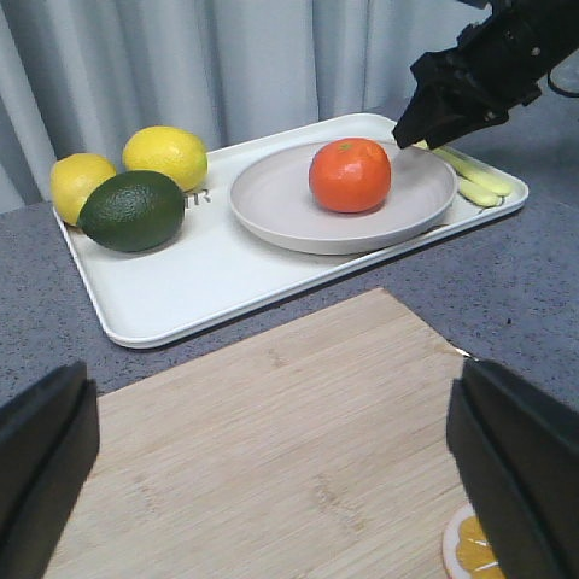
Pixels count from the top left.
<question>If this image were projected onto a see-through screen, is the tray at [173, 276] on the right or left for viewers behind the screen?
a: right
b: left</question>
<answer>a</answer>
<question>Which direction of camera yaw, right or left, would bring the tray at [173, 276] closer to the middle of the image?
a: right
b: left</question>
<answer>b</answer>
